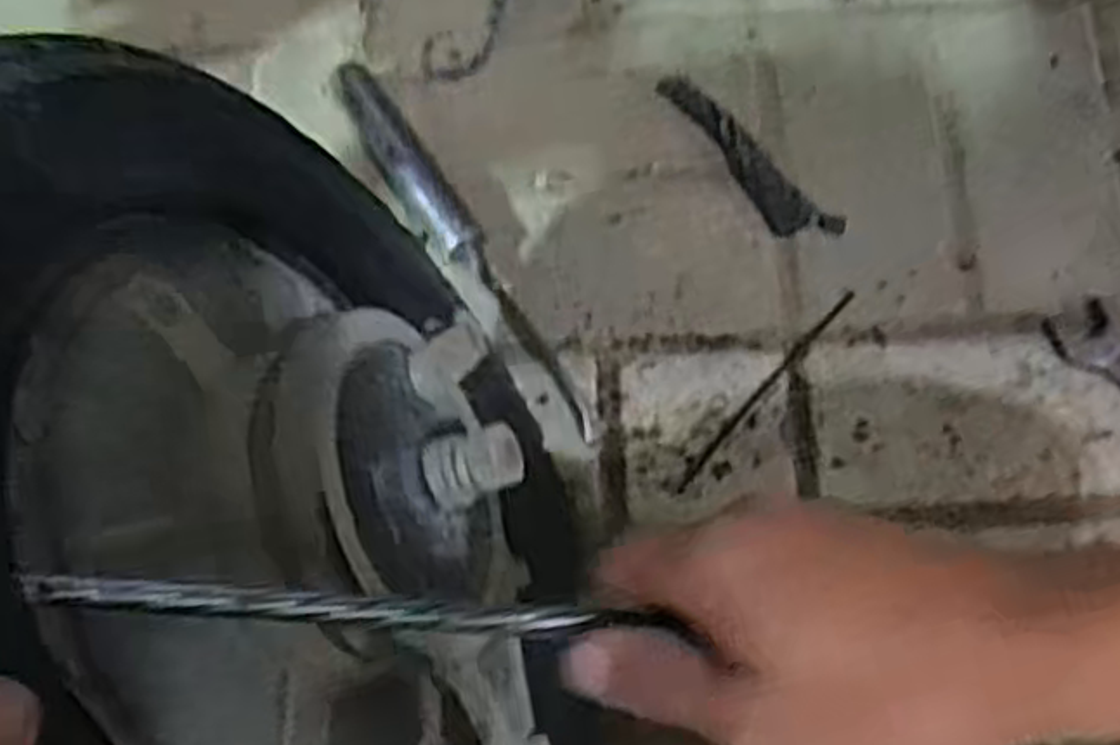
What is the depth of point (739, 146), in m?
0.638
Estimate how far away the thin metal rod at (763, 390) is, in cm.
61.5
